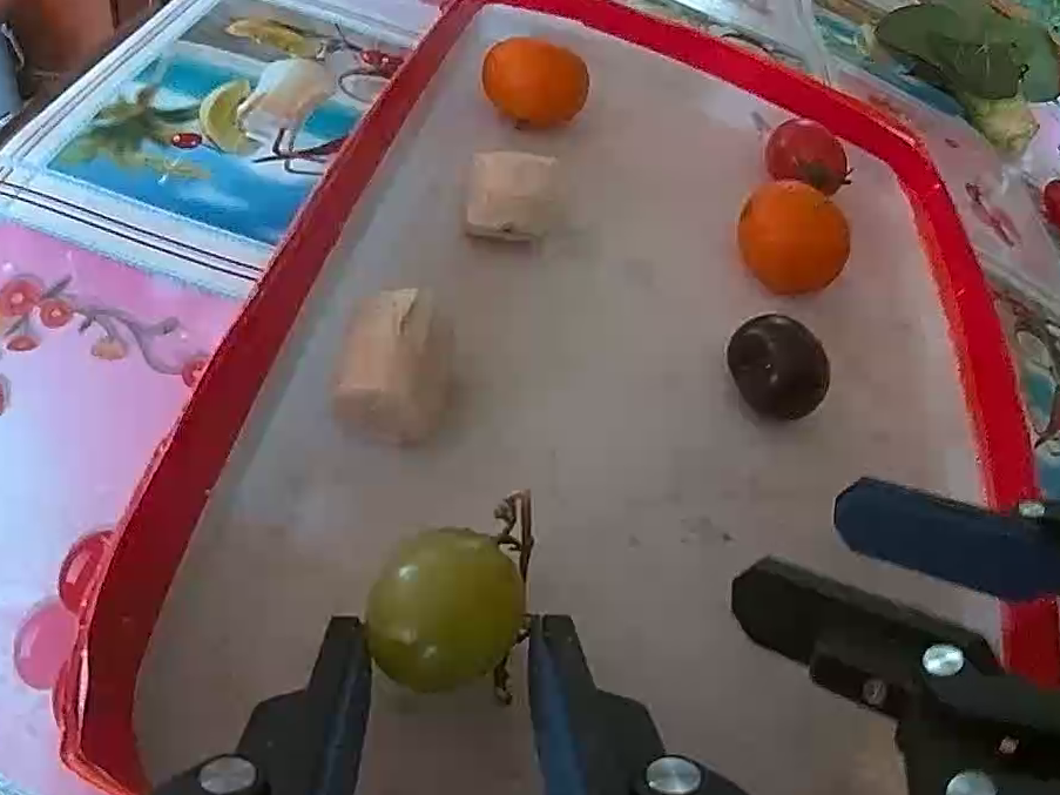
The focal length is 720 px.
Operator: Would a stick that only spans the distance from the camera to the red fruit near 804,149 be long enough to touch the green grape near 445,610 from the camera?
Robot: yes
Operator: If a spotlight sweeping sideways lit the green grape near 445,610 first and then the red fruit near 804,149, which way was it moving, left or right?
Robot: right
Operator: If this photo were rotated 360 degrees, which side would the red fruit near 804,149 be on, left or right?
Robot: right
Operator: If a pointer landed on the dark plum-like fruit near 778,361 when it was meant for the green grape near 445,610, which direction would correct it, right or left?
Robot: left
Operator: Dragging the dark plum-like fruit near 778,361 to the right in the image: toward the centre or away from the centre?
Robot: away from the centre
Operator: If the red-rimmed tray near 171,498 were shoved to the right across the picture, would it head toward the edge or the middle?
Robot: the middle
